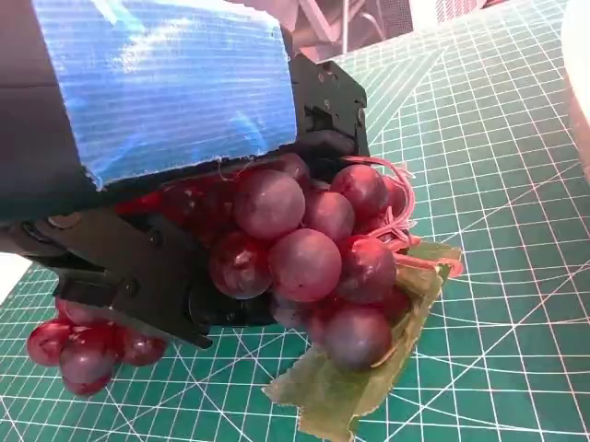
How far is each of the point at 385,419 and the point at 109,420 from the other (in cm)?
11.0

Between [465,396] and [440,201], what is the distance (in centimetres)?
8.2

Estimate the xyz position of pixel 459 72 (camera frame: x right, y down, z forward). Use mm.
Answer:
(104, -95, 225)

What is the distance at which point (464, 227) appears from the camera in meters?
0.144

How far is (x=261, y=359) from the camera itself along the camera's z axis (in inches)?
5.40

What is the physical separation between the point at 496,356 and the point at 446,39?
240 mm

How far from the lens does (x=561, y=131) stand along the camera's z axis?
160mm

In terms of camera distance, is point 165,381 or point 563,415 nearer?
point 563,415

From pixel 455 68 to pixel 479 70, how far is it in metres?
0.016

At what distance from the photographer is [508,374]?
0.104 meters

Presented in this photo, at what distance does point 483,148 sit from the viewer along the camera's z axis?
0.171 meters

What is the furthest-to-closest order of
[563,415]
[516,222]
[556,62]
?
[556,62]
[516,222]
[563,415]

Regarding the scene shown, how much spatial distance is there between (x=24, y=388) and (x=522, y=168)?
0.833 ft

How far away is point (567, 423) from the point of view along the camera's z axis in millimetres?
92

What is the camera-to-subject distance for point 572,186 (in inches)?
5.46

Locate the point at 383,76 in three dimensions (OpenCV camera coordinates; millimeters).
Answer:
(65, -106, 259)

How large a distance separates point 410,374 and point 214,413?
0.231 feet

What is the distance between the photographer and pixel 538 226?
0.435 ft

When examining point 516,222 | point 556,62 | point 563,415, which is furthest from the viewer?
point 556,62

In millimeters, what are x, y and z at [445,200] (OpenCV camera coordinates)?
(66, -10, 158)

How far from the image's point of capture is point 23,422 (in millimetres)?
161

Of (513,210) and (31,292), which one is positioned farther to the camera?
(31,292)

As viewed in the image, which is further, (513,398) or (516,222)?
(516,222)
